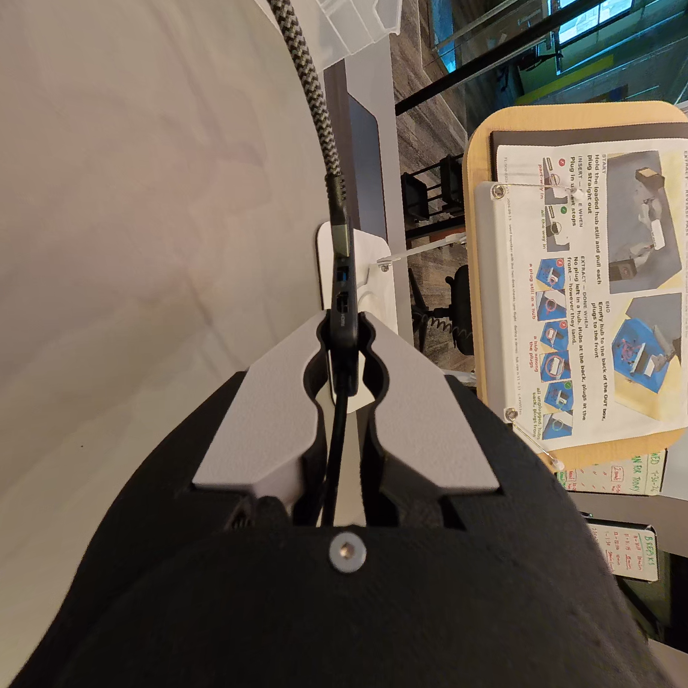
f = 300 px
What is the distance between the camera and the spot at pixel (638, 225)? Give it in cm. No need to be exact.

Approximately 28 cm.

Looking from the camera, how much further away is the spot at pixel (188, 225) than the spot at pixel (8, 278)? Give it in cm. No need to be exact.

Approximately 7 cm.

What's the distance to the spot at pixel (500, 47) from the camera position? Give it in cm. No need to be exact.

Approximately 125 cm.

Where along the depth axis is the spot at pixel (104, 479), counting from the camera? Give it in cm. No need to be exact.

Approximately 18 cm.

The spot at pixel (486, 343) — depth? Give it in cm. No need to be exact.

Approximately 27 cm.

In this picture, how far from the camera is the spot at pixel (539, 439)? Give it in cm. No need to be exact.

Approximately 29 cm.

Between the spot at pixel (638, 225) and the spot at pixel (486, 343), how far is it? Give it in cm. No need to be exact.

Approximately 18 cm.

